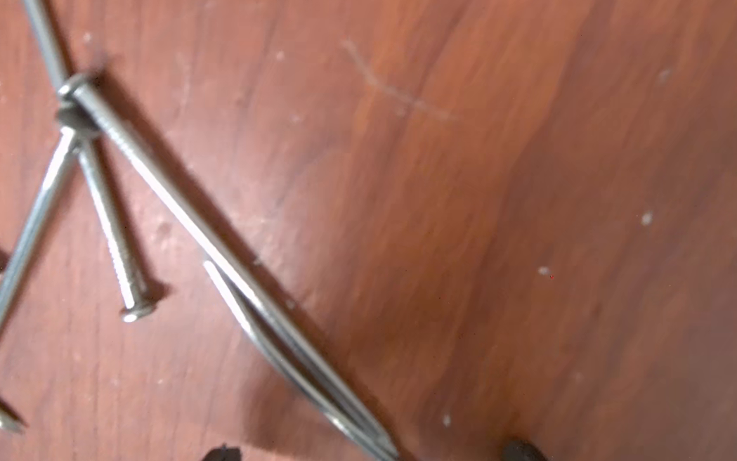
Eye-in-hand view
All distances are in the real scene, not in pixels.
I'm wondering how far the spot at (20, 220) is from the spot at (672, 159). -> Approximately 4.5 in.
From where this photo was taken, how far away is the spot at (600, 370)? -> Depth: 3.4 in.
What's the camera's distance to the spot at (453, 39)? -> Approximately 2.7 in.
